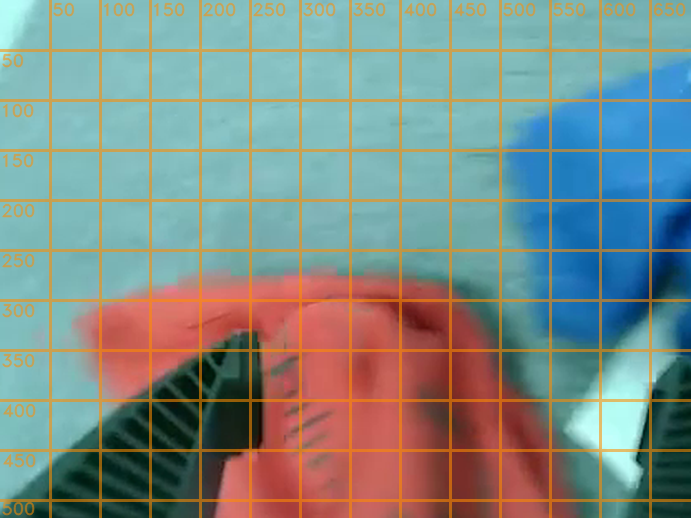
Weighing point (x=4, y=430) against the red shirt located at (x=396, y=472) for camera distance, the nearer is the red shirt located at (x=396, y=472).
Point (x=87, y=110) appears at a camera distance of forty-five centimetres.
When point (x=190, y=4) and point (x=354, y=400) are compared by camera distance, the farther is point (x=190, y=4).
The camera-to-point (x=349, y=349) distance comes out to twenty-eight centimetres.
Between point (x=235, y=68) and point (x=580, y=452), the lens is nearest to point (x=580, y=452).
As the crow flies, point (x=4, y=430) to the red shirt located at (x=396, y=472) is twenty-two centimetres.
